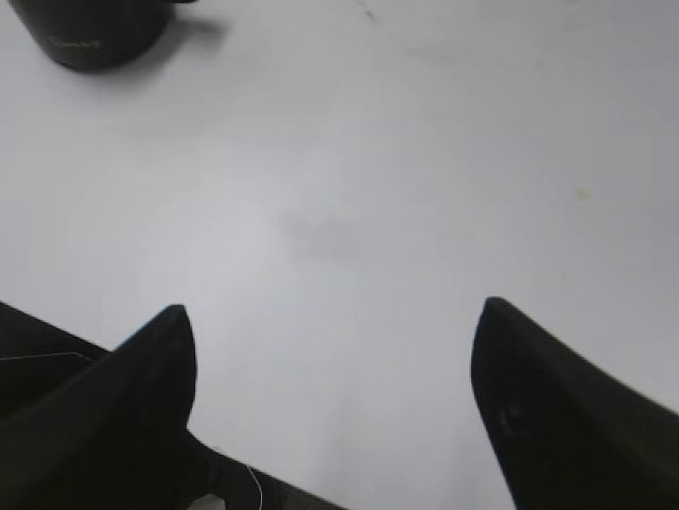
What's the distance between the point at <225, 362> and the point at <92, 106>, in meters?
0.179 m
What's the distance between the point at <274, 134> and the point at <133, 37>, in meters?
0.100 m
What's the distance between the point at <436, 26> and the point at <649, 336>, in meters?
0.235 m
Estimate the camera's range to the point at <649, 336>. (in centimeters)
30.8 cm
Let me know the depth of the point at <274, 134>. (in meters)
0.327 m
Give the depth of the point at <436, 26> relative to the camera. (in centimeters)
35.1 cm
